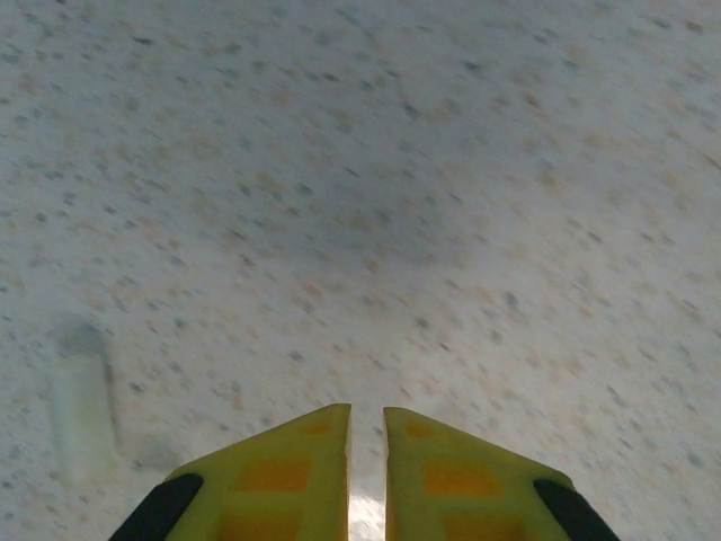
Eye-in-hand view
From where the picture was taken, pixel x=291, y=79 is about 120 mm away.
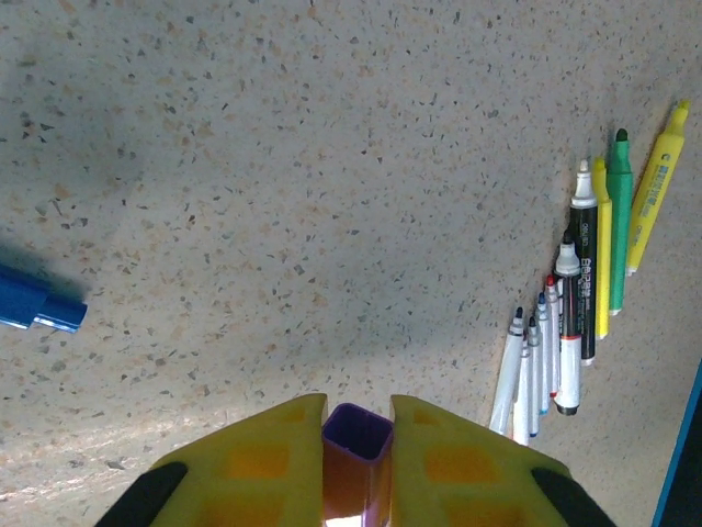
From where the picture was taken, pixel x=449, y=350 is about 225 mm away.
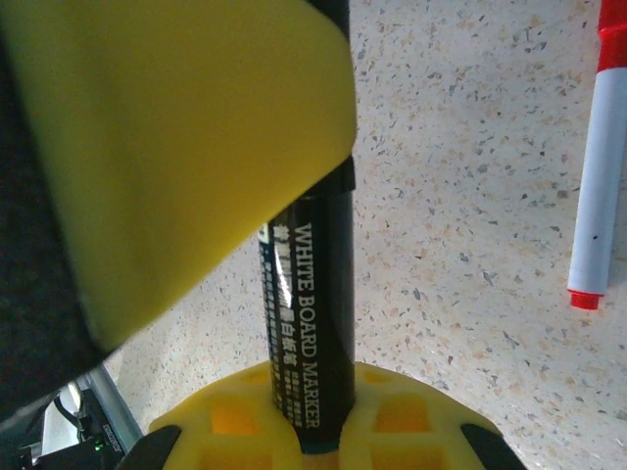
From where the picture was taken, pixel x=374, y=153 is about 182 mm away.
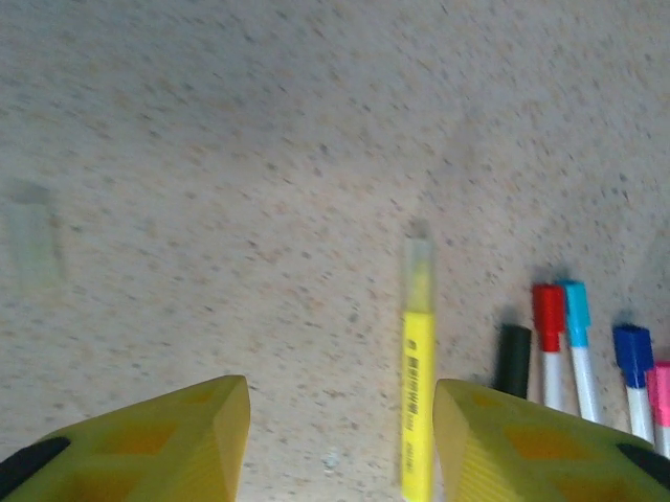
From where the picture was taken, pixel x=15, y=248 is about 175 mm away.
